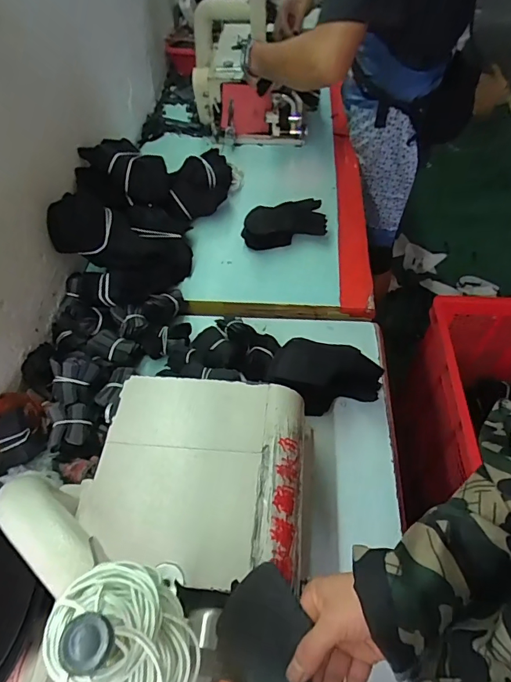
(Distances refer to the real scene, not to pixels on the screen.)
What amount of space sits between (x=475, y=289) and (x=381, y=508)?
1.458m

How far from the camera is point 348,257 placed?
0.944 m

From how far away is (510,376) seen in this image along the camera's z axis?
52.68 inches

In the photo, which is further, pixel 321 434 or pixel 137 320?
pixel 137 320

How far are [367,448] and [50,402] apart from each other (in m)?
0.460

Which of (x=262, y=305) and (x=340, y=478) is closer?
(x=340, y=478)

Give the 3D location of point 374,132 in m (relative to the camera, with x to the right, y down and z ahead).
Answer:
(0.264, -0.460, 0.967)

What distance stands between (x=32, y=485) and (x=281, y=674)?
0.252 meters

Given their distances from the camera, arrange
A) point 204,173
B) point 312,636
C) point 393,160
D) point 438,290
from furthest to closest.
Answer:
point 438,290 → point 393,160 → point 204,173 → point 312,636

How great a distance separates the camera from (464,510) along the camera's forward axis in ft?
1.170

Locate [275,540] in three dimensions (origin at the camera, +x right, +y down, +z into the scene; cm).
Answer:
(1.9, 19.1, 41.8)

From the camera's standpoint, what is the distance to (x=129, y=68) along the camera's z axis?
1.094m

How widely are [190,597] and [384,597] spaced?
173mm

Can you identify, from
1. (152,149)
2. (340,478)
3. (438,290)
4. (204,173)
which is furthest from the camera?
(438,290)

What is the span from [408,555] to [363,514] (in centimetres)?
24.2

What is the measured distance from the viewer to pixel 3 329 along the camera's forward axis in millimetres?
618

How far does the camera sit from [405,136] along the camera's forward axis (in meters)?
0.961

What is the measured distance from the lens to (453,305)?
1.116 metres

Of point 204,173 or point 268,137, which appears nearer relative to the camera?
point 204,173

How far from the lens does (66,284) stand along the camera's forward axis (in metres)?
0.750

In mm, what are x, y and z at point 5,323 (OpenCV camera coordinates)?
(-354, -24, 619)

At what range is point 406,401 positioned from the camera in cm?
118.9

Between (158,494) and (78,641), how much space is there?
269mm
